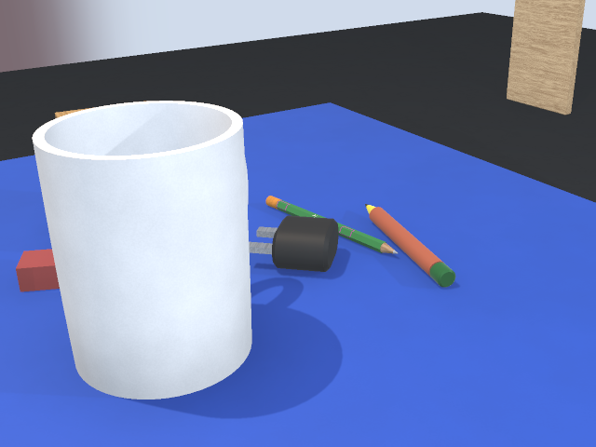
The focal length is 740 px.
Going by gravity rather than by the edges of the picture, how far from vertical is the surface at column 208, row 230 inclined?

Approximately 0 degrees

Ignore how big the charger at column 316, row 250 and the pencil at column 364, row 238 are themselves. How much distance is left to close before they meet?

Approximately 0.014 m

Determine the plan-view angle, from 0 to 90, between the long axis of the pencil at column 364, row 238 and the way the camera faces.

Approximately 41 degrees

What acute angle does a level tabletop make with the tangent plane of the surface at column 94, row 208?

Approximately 90 degrees

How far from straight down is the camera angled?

Approximately 66 degrees

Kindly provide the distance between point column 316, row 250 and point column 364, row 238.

Approximately 0.050 m

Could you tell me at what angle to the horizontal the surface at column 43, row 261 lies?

Approximately 0 degrees

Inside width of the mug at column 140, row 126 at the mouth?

Approximately 0.078 m

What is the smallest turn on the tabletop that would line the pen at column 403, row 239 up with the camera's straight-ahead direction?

Approximately 17 degrees

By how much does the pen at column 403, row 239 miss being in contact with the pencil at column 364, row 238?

Approximately 0.005 m

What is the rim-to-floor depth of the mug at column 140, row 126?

Approximately 0.107 m

